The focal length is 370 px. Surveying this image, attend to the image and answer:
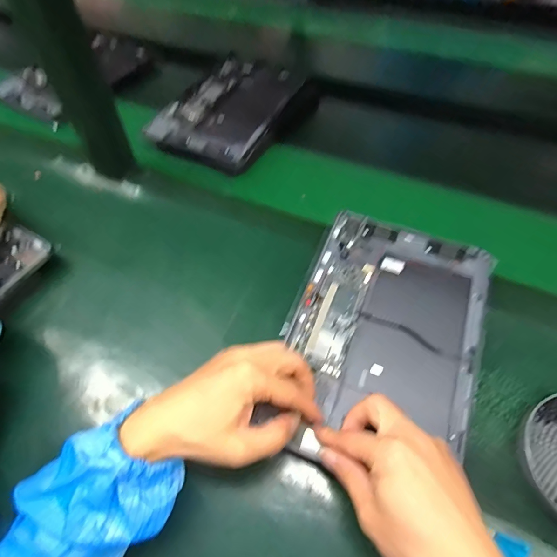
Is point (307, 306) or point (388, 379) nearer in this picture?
point (388, 379)

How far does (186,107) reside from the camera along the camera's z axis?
57.8 cm

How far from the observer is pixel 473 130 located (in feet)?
2.355

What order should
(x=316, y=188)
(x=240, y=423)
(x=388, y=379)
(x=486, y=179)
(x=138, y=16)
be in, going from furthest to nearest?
(x=138, y=16) → (x=486, y=179) → (x=316, y=188) → (x=388, y=379) → (x=240, y=423)

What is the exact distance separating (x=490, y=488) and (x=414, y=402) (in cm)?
8.5

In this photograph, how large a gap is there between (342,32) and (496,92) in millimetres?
416

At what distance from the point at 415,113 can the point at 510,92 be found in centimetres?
40.9

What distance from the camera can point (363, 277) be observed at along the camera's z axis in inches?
15.03

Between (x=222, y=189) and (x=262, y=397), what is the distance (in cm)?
32.4

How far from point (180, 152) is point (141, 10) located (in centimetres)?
99.8

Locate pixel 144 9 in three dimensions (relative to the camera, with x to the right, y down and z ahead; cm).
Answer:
(-42.9, -86.0, 117.3)

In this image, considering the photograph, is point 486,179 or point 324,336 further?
point 486,179

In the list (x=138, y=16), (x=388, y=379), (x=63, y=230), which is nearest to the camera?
(x=388, y=379)

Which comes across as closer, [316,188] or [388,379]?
[388,379]

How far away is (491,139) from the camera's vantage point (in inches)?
28.41

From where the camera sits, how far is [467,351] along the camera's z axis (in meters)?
0.335

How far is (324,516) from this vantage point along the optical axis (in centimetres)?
29.3

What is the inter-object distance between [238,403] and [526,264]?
0.432 metres

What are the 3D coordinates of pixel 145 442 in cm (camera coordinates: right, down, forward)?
(-9.1, 11.2, 25.0)

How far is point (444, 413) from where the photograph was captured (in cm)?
31.0

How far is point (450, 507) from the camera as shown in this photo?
0.722 ft

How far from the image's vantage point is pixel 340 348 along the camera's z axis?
0.342 m

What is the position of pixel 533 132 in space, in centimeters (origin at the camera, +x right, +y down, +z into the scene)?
(48.3, -27.5, 69.5)
